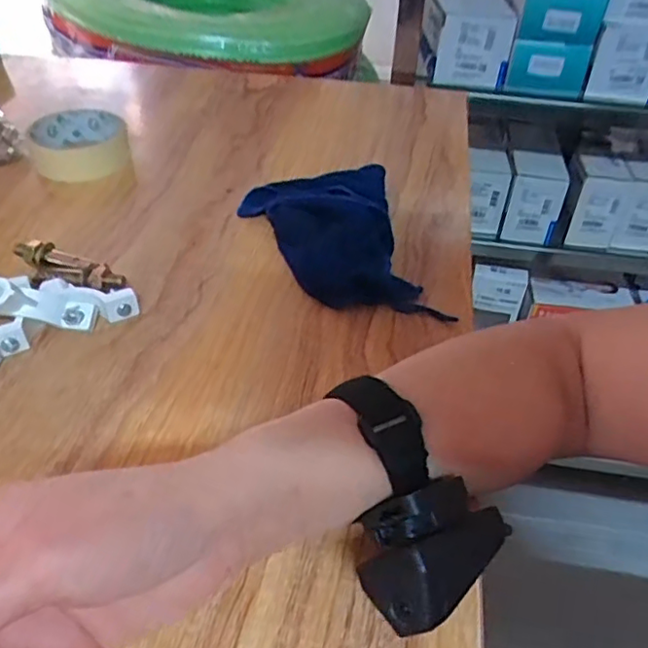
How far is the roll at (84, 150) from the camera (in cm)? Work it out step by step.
Opposite edges: (27, 147), (129, 147)
Physical size ~ 9.3 cm
Apparent size = 129 - 27 = 102 px
Focal length ~ 610 px
Depth = focal length * physical size / apparent size = 610 * 9.3 / 102 = 55.6 cm
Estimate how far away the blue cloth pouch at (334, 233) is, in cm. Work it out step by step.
Opposite edges: (239, 206), (457, 321)
Physical size ~ 18.3 cm
Apparent size = sqrt((457 - 239)**2 + (321 - 206)**2) = 246 px
Depth = focal length * physical size / apparent size = 610 * 18.3 / 246 = 45.4 cm
